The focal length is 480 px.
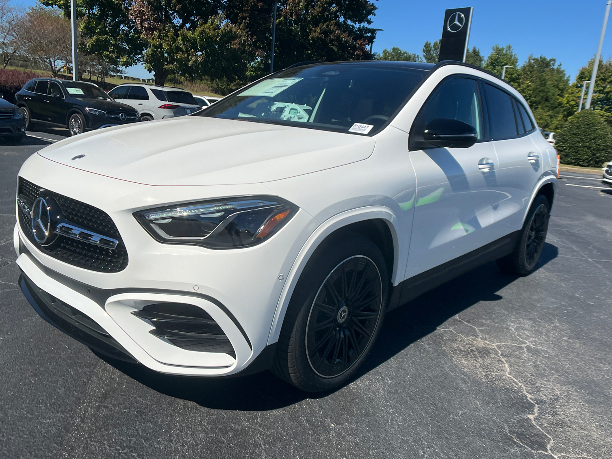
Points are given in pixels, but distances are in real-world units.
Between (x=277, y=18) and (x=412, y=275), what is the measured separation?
3139 cm

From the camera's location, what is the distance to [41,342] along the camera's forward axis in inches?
110

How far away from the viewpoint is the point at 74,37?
58.6 ft

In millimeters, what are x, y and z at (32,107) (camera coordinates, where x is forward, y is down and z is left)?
(13645, -3460, 7742)

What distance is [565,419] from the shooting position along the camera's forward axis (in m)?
2.50

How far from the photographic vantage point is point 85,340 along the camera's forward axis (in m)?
2.10

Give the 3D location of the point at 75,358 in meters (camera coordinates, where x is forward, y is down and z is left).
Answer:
(2.67, 0.71, 1.27)

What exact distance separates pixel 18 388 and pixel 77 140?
1.31 meters

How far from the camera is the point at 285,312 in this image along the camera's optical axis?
2.09 metres

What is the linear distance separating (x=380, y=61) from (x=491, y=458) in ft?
9.34

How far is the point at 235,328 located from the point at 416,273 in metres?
1.36

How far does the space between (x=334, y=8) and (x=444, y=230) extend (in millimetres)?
33199

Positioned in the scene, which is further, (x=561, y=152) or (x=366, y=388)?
(x=561, y=152)

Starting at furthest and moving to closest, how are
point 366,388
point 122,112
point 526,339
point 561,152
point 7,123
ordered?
point 561,152 → point 122,112 → point 7,123 → point 526,339 → point 366,388

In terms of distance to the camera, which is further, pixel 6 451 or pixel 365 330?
pixel 365 330

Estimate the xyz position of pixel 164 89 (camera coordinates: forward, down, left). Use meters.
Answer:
(14.88, -4.33, 4.38)

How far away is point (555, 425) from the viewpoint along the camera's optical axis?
8.03 ft

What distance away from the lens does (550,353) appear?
3233 millimetres

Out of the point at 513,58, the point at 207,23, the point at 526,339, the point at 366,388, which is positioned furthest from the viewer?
the point at 513,58

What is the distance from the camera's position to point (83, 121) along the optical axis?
12.4 meters

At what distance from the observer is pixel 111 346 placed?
2.04m

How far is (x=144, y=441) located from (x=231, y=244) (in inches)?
38.0

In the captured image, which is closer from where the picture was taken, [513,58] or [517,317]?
[517,317]
